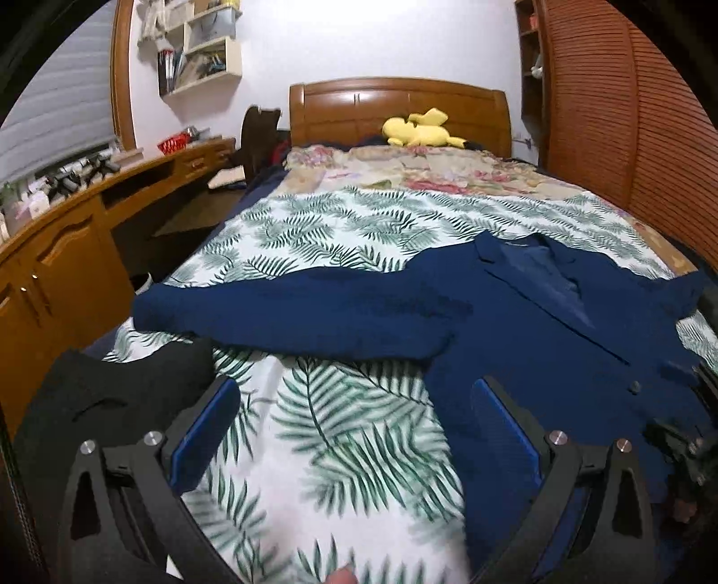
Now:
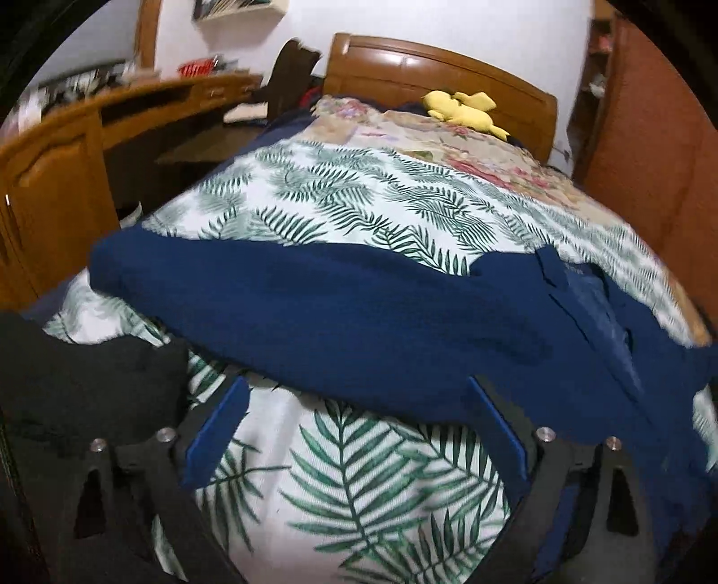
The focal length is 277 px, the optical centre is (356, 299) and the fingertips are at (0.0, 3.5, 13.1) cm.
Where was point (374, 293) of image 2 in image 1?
[325, 294]
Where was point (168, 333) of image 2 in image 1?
[196, 337]
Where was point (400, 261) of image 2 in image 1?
[345, 272]
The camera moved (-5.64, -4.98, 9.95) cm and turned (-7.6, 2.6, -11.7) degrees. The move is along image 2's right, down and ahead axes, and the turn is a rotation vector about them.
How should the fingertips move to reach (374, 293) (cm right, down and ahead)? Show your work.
Match in image 1: (325, 294)
Lens distortion: small
Without the rotation = (325, 294) rotated by (7.6, -2.6, 11.7) degrees = (317, 249)
Parallax in x = 317 − 374 = -57 px
Pixels from centre = 317 − 356 = -39 px
Depth = (focal length × move right − pixels from centre × move ahead) / parallax = (277 × (-5.64) − (-39) × 9.95) / (-57) = (-1562.28 − (-388.05)) / (-57) = -1174.23 / (-57) = 20.6 cm
Right of the camera = (x − centre x) × depth / focal length = (374 − 356) × 20.6 / 277 = 1.3 cm
Down from the camera = (y − centre y) × depth / focal length = (293 − 299) × 20.6 / 277 = -0.4 cm
Offset = (right, down, depth) − fingertips = (1.3, -0.4, 20.6) − (0.0, 3.5, 13.1) = (1.3, -3.9, 7.5) cm
Between the fingers? no
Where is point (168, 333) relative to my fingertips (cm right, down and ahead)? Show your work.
Match in image 1: (196, 337)
Lens distortion: large, but it has little effect on this depth
Without the rotation = (196, 337) rotated by (7.6, -2.6, 11.7) degrees = (178, 265)
Parallax in y = 265 − 333 = -68 px
Pixels from centre = 265 − 299 = -34 px
Depth = (focal length × move down − pixels from centre × move ahead) / parallax = (277 × (-4.98) − (-34) × 9.95) / (-68) = (-1379.46 − (-338.3)) / (-68) = -1041.16 / (-68) = 15.3 cm
Right of the camera ≈ -12.6 cm
Down from the camera ≈ 2.3 cm
Offset = (right, down, depth) − fingertips = (-12.6, 2.3, 15.3) − (0.0, 3.5, 13.1) = (-12.6, -1.2, 2.2) cm
Between the fingers? no
